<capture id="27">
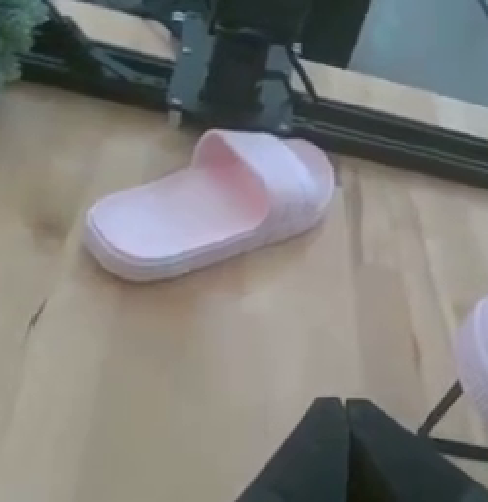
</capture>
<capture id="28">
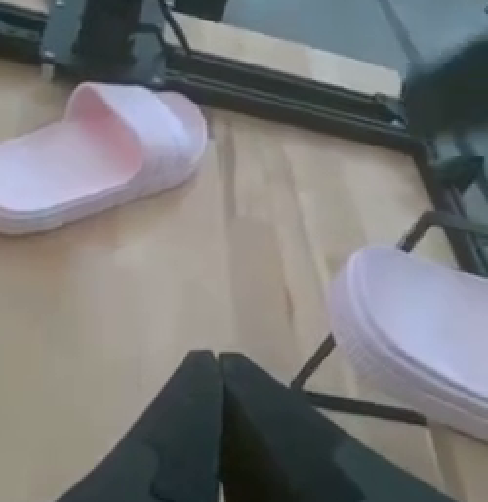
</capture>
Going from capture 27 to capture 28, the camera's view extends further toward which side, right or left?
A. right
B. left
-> A
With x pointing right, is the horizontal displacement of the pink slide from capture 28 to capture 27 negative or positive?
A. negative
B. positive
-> B
